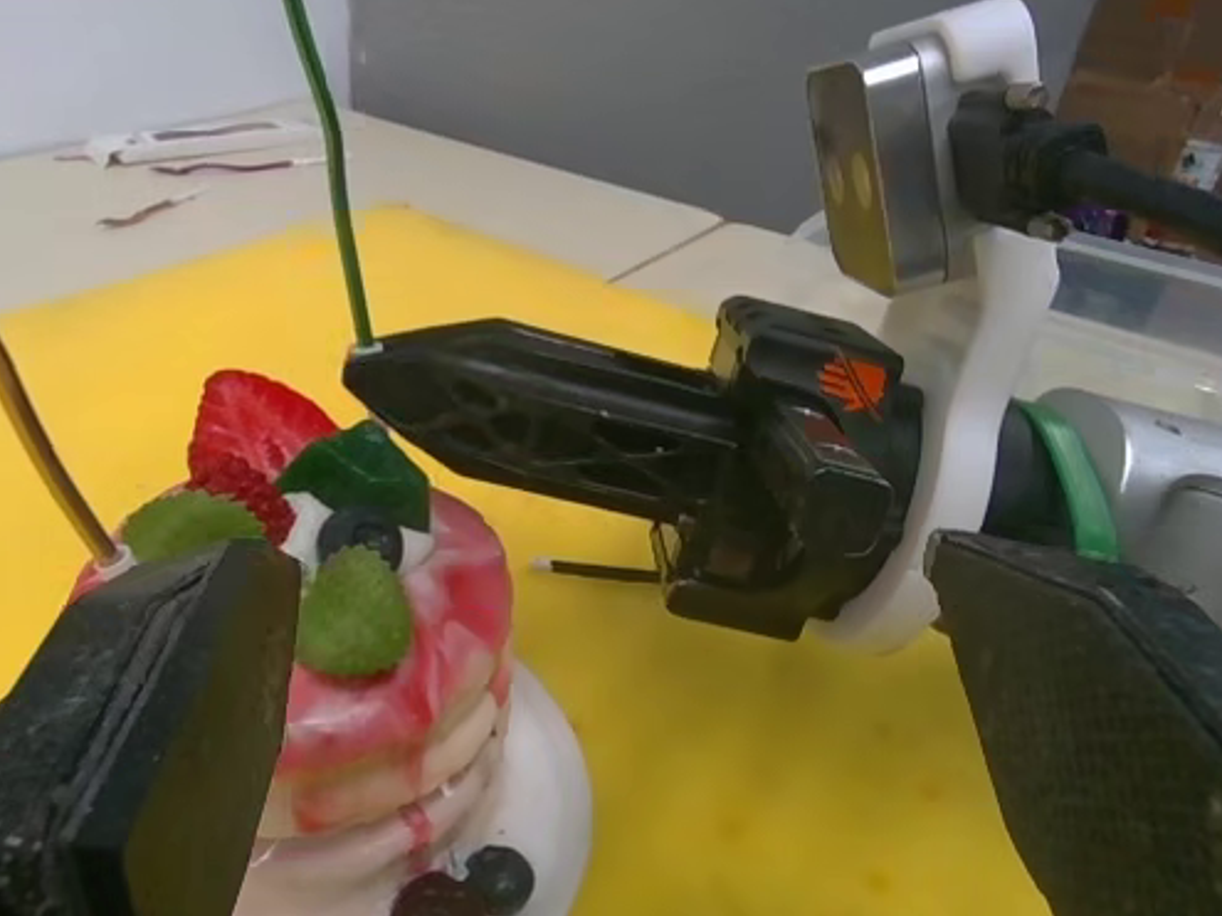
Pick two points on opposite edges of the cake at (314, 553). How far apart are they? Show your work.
Actual size ~ 9.4 cm
Opposite edges: (255, 376), (420, 870)
Size in the image = sqrt((420 - 255)**2 + (870 - 376)**2) = 521 px
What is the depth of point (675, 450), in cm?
17.4
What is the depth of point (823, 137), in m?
0.172
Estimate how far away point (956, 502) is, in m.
0.161
